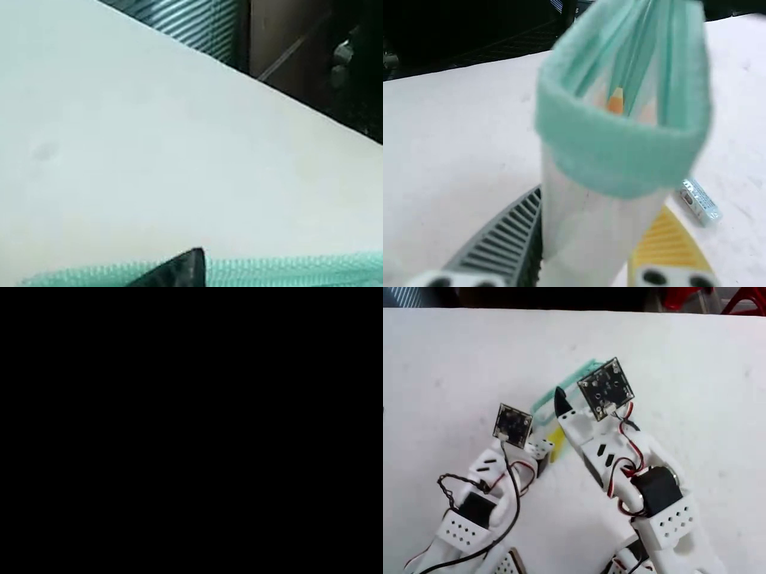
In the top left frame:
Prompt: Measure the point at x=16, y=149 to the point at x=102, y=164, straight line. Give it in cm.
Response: The 3D distance between the point at x=16, y=149 and the point at x=102, y=164 comes to 7.0 centimetres.

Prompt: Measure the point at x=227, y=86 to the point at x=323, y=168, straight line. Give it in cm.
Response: The 3D distance between the point at x=227, y=86 and the point at x=323, y=168 comes to 13.4 centimetres.

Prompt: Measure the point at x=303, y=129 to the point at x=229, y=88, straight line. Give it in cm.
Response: The 3D distance between the point at x=303, y=129 and the point at x=229, y=88 comes to 8.7 centimetres.

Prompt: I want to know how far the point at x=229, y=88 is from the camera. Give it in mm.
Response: The point at x=229, y=88 has a depth from the camera of 536 millimetres.

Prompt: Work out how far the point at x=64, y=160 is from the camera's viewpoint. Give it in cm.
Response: The distance from the camera to the point at x=64, y=160 is 45.8 centimetres.

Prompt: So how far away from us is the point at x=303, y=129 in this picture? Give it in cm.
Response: The point at x=303, y=129 lies at roughly 49.0 centimetres from the camera.

